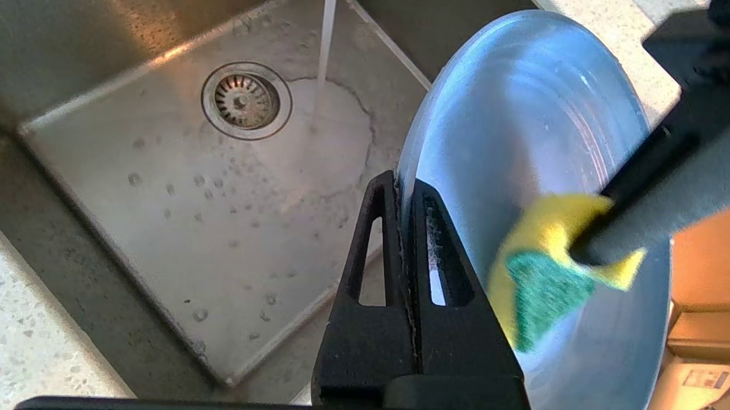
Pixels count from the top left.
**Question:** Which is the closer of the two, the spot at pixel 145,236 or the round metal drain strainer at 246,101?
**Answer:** the spot at pixel 145,236

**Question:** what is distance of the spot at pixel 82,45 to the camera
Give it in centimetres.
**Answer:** 41.2 centimetres

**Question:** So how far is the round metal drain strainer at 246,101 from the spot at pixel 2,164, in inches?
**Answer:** 10.3 inches

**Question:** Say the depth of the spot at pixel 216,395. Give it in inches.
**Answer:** 16.0 inches

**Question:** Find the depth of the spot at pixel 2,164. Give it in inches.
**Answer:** 14.9 inches

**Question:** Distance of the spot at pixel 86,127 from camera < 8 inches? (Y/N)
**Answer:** N

